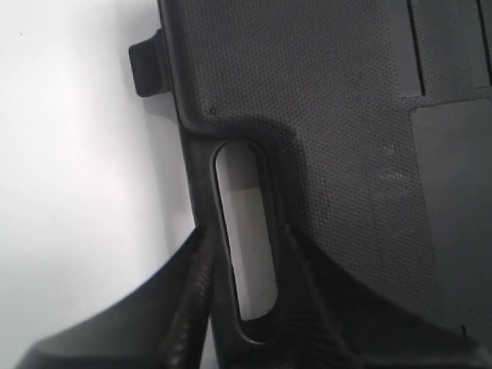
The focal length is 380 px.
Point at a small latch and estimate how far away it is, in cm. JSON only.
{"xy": [147, 69], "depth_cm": 19.7}
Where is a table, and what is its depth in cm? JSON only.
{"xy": [69, 192], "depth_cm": 21.7}
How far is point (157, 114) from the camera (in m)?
0.227
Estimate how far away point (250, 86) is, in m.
0.174
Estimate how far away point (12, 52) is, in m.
0.214
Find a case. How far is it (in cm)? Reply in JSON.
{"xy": [330, 115], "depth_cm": 17.8}
